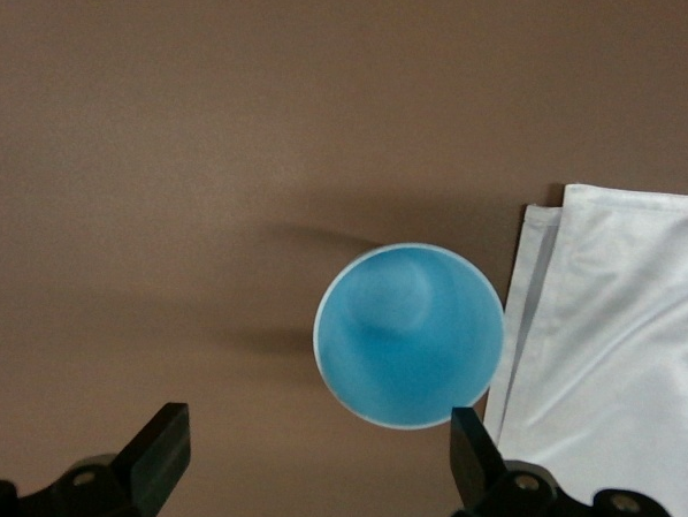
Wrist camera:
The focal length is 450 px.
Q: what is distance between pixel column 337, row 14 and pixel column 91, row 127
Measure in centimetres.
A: About 14.7 centimeters
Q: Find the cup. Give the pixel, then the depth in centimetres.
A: column 409, row 334, 25.9 centimeters
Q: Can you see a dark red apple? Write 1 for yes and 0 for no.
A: 0
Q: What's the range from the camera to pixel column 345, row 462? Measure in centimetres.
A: About 27.0 centimeters
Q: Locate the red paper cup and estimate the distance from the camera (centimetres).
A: No red paper cup in view
